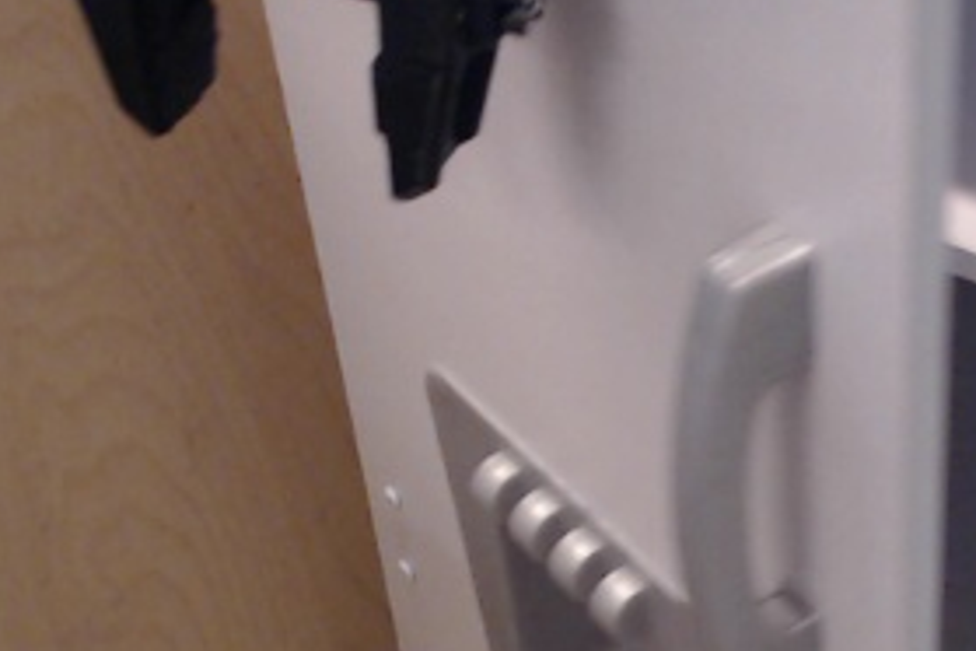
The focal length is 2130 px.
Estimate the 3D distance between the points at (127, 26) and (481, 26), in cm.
7.2
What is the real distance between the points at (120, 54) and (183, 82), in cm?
1.9
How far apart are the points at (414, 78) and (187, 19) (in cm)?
6.3
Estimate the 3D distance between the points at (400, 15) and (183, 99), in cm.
7.1
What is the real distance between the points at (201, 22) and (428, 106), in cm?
6.6
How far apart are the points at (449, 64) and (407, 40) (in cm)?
0.9
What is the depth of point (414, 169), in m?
0.415
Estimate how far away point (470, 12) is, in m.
0.395
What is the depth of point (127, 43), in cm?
41.5
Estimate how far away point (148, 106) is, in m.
0.426
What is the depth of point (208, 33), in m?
0.439
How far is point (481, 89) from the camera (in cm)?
42.5
